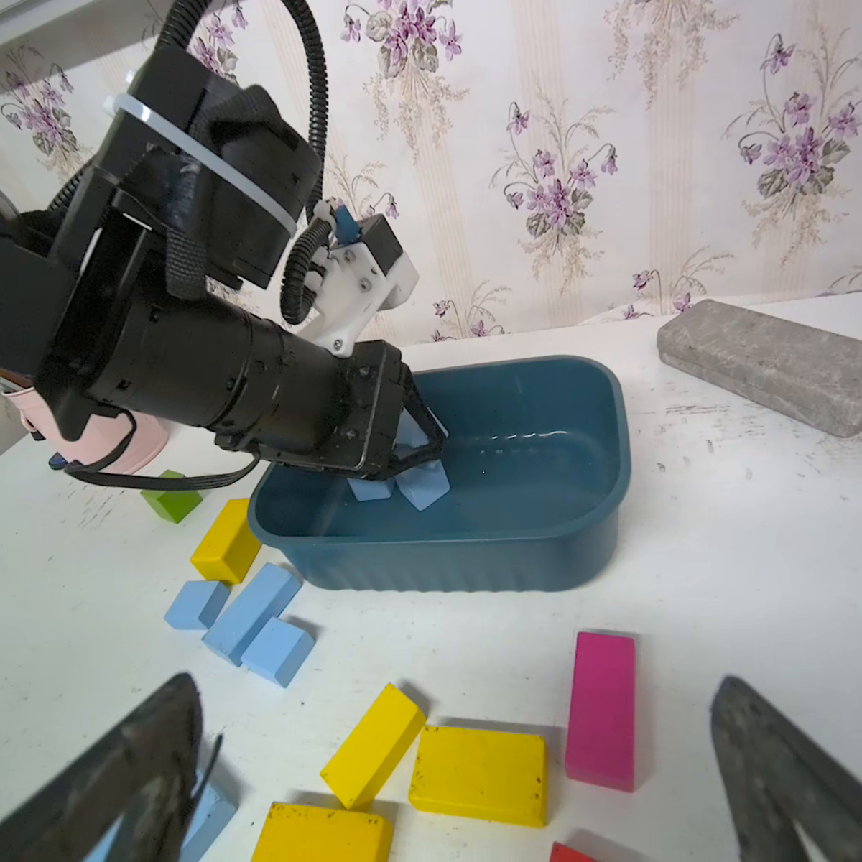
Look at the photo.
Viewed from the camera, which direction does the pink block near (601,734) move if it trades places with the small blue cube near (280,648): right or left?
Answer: Left
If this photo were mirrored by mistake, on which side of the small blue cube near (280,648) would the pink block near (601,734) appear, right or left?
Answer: Left
